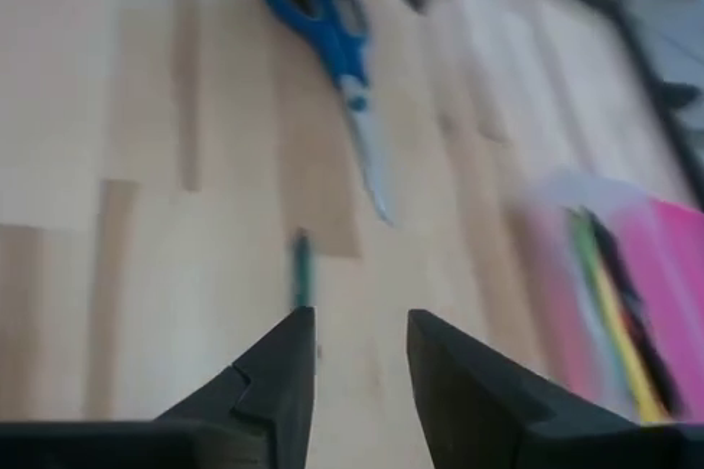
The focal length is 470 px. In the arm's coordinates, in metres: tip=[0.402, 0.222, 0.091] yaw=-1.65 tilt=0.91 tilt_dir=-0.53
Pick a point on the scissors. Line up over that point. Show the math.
Scissors: pixel (315, 6)
Going straight down, the gripper lands at: (218, 383)
Error right in the picture ≈ 0.040 m
Error up in the picture ≈ 0.242 m
Picture right, in the arm's axes = (cos(yaw), sin(yaw)) = (cos(-1.65), sin(-1.65)) = (-0.079, -0.997)
Picture up, in the arm's axes = (-sin(yaw), cos(yaw)) = (0.997, -0.079)
Move = error right × picture right + error up × picture up = 0.040 × (-0.079, -0.997) + 0.242 × (0.997, -0.079) = (0.238, -0.059) m
New position = tip + move = (0.402, 0.222) + (0.238, -0.059) = (0.640, 0.163) m
Distance to move = √(0.238² + (-0.059)²) = 0.245 m
Lined up already (within 0.02 m)? 0.245 ≥ 0.02, so no
